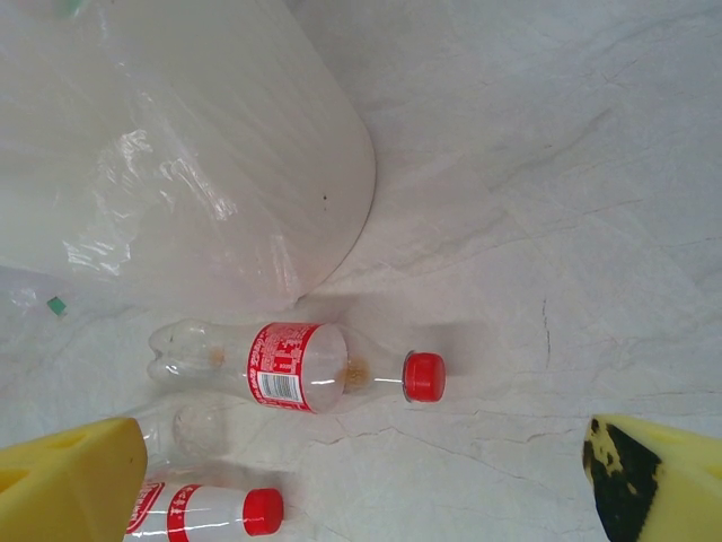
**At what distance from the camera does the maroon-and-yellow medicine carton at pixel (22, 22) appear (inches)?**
I don't see the maroon-and-yellow medicine carton anywhere in the frame.

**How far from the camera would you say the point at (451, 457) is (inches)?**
11.3 inches.

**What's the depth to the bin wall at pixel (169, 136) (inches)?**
7.3 inches.

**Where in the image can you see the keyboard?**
I don't see the keyboard anywhere in the frame.

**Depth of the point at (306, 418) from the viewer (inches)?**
13.5 inches.

